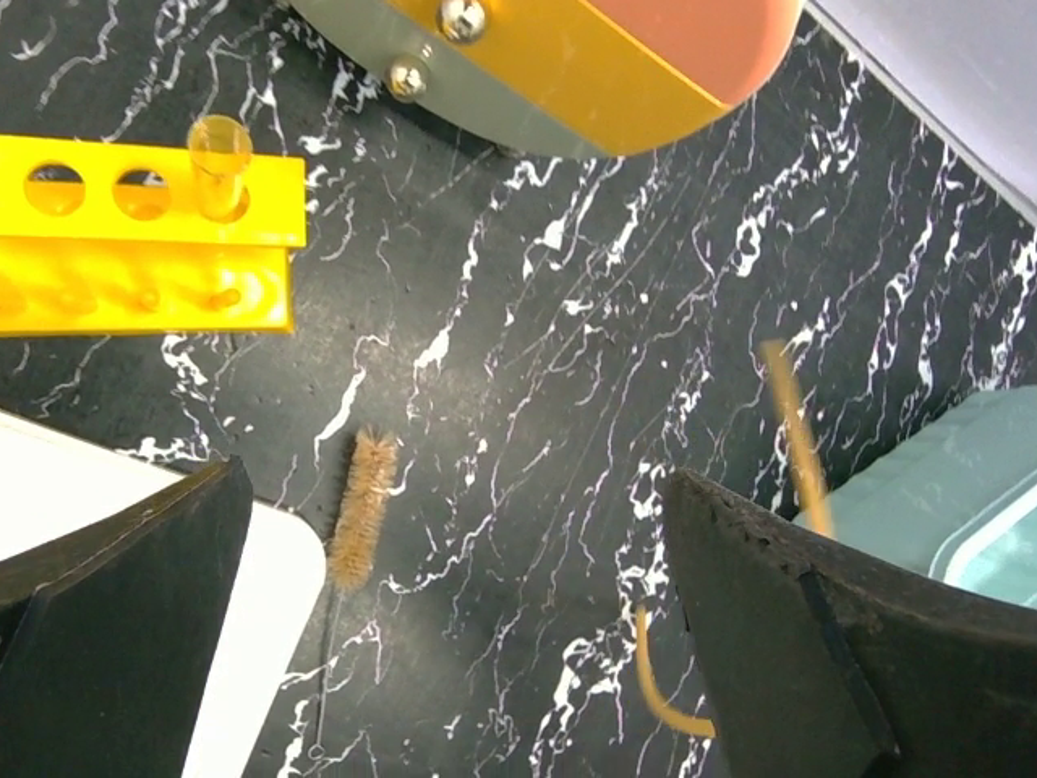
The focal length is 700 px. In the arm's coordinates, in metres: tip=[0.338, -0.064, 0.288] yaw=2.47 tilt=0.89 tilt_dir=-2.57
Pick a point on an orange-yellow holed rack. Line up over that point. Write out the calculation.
Orange-yellow holed rack: at (31, 227)
Going straight down, the gripper lands at: (282, 404)
Gap right in the picture ≈ -0.109 m
Gap up in the picture ≈ 0.077 m
Picture right, in the arm's axes = (cos(yaw), sin(yaw)) = (cos(2.47), sin(2.47)) = (-0.783, 0.622)
Picture up, in the arm's axes = (-sin(yaw), cos(yaw)) = (-0.622, -0.783)
Move = gap right × picture right + gap up × picture up = -0.109 × (-0.783, 0.622) + 0.077 × (-0.622, -0.783) = (0.037, -0.128) m
New position = tip + move = (0.338, -0.064) + (0.037, -0.128) = (0.375, -0.192) m
Distance to move = √(0.037² + (-0.128)²) = 0.133 m
Lined up before moving (within 0.02 m)? 0.133 ≥ 0.02, so no
